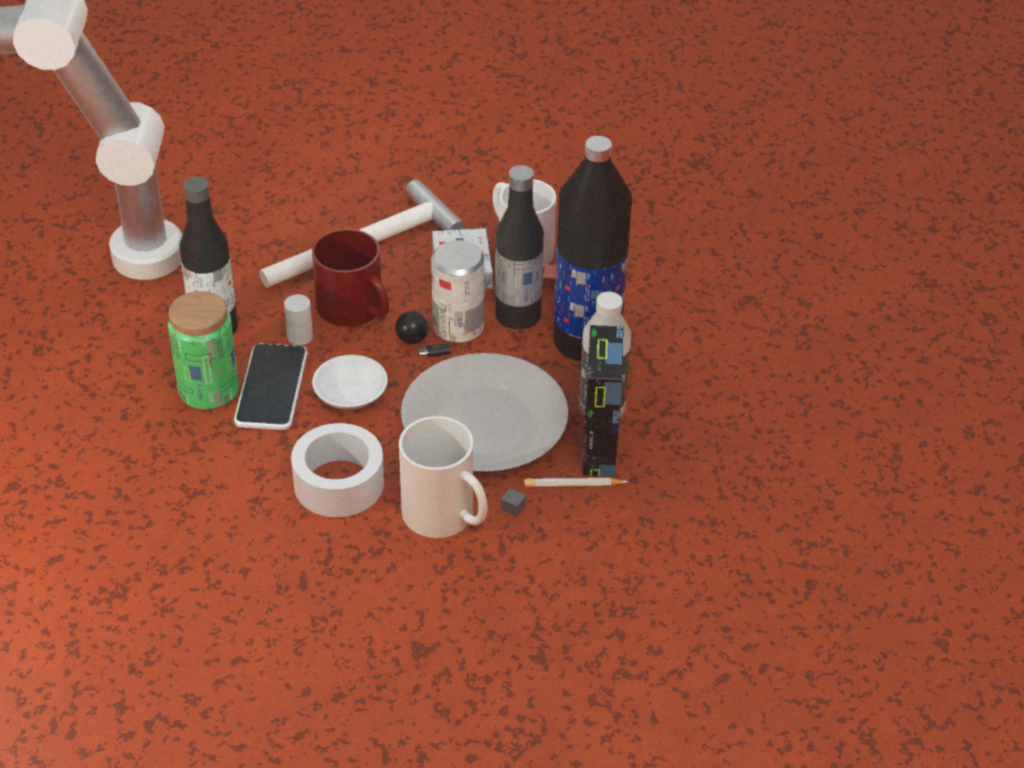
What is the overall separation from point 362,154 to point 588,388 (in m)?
0.707

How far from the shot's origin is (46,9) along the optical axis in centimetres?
220.5

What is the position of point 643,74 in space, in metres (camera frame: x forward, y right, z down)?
(2.819, 0.199, -0.468)

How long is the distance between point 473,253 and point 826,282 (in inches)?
19.41

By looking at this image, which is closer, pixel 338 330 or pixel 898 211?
pixel 338 330

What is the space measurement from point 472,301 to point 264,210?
39.8 centimetres

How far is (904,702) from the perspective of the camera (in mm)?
1991

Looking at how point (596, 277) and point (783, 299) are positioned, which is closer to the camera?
point (596, 277)

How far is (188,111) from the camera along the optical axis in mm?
2735

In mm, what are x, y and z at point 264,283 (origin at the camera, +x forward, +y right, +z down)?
(2455, -326, -132)

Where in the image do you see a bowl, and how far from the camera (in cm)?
(350, 381), 232.6 cm

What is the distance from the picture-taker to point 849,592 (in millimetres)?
2098

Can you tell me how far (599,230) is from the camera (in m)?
2.212

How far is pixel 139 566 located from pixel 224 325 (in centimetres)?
30.9

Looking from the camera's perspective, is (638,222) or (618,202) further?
(638,222)

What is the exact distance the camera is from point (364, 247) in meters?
2.413

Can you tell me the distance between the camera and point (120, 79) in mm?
2791

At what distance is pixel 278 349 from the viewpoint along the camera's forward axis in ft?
7.742

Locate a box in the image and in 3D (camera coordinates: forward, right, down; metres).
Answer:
(603, 400), at (2.132, 0.105, 0.019)
